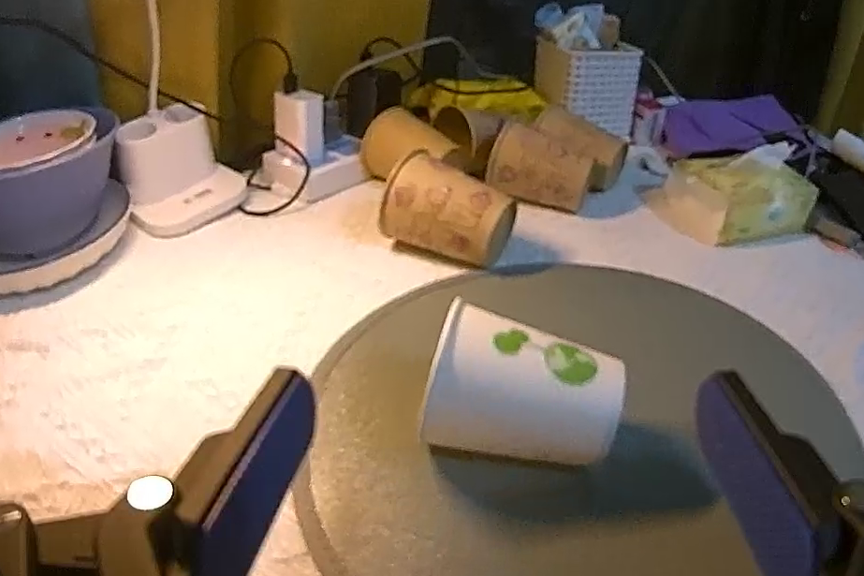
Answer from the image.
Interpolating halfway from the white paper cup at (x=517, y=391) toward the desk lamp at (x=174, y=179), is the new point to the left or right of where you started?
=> left
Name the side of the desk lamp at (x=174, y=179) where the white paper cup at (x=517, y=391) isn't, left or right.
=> left
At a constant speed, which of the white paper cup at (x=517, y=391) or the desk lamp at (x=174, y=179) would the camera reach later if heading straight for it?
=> the desk lamp
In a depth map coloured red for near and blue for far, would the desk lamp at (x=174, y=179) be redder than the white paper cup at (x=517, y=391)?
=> no
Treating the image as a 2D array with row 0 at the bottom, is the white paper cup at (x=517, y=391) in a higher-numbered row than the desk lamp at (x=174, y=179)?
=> no
